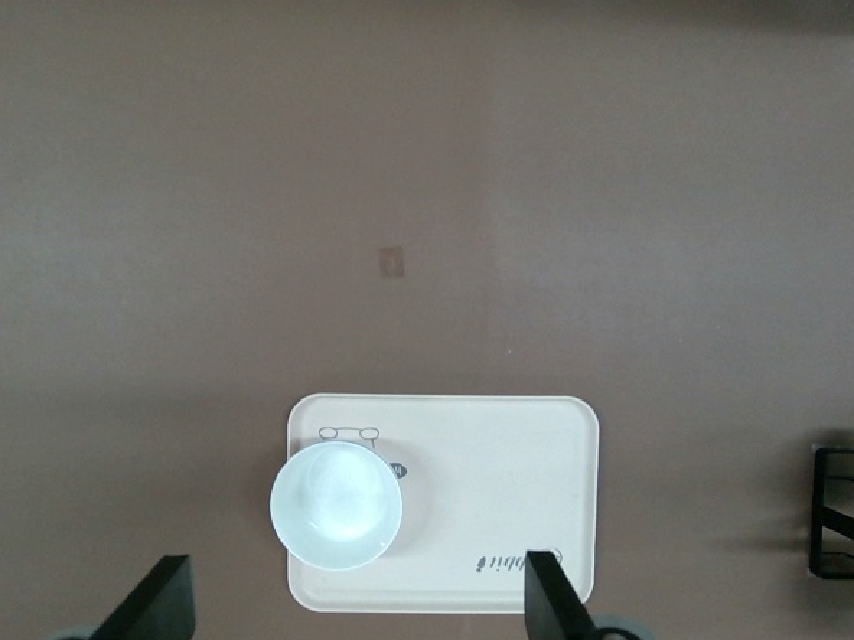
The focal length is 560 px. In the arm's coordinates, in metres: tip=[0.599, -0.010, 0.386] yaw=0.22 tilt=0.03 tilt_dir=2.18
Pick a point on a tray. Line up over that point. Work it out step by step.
Tray: at (496, 472)
Going straight down, the gripper lands at: (391, 390)
Gap right in the picture ≈ 0.104 m
Gap up in the picture ≈ -0.084 m
Picture right, in the arm's axes = (cos(yaw), sin(yaw)) = (cos(0.22), sin(0.22)) = (0.976, 0.218)
Picture up, in the arm's axes = (-sin(yaw), cos(yaw)) = (-0.218, 0.976)
Move = gap right × picture right + gap up × picture up = 0.104 × (0.976, 0.218) + (-0.084) × (-0.218, 0.976) = (0.120, -0.059) m
Goal = tip + move = (0.599, -0.010) + (0.120, -0.059) = (0.719, -0.069) m
Length of the move = √(0.120² + (-0.059)²) = 0.134 m
Already lined up (within 0.02 m)? 0.134 ≥ 0.02, so no
